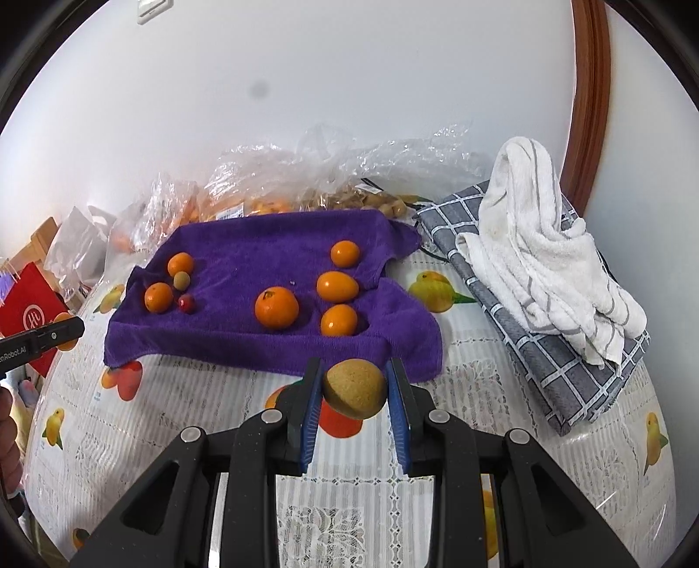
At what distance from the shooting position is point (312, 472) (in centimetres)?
16.8

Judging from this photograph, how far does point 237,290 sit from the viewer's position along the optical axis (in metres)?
0.30

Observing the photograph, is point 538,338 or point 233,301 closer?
point 538,338

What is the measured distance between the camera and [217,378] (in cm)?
22.4

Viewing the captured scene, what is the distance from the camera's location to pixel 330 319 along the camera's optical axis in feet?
0.76

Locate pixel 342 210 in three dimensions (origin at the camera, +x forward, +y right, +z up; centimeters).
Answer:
(34.6, -1.7, 11.5)

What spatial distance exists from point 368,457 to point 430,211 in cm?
29.4

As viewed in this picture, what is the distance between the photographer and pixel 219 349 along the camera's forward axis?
0.723 feet

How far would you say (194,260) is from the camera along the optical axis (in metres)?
0.35

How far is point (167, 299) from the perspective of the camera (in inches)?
10.81

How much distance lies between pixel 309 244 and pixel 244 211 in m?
0.13

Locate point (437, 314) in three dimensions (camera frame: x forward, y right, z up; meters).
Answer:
(0.267, 0.084, -0.018)

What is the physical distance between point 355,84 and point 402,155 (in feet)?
0.54

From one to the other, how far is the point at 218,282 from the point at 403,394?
0.974 feet

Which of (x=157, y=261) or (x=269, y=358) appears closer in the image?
(x=269, y=358)

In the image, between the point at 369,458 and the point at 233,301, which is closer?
the point at 369,458

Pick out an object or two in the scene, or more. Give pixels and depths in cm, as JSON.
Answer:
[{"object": "tan-brown round fruit", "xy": [355, 388], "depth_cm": 10.1}, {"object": "white towel", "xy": [537, 245], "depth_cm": 20.8}]

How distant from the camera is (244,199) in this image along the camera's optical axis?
390 mm
